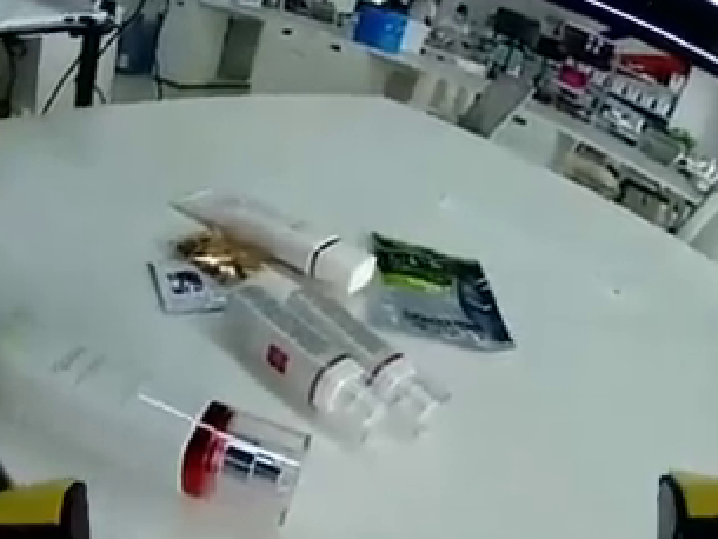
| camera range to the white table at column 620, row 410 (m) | 0.347 |
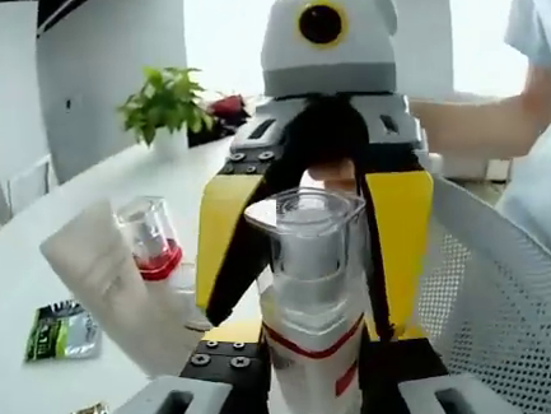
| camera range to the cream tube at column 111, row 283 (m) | 0.129 |
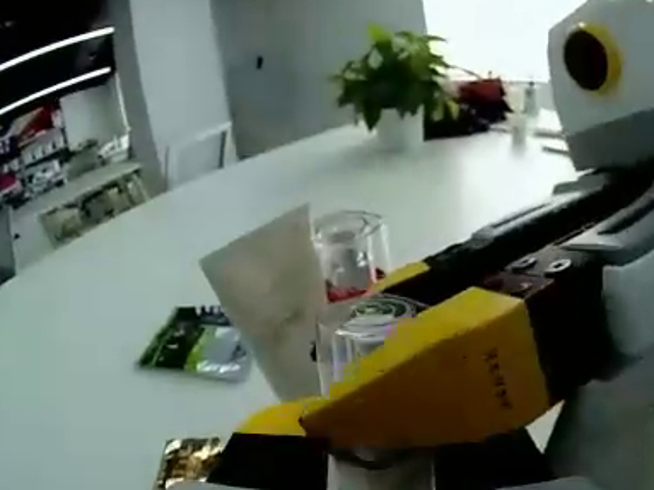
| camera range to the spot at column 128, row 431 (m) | 0.281 |
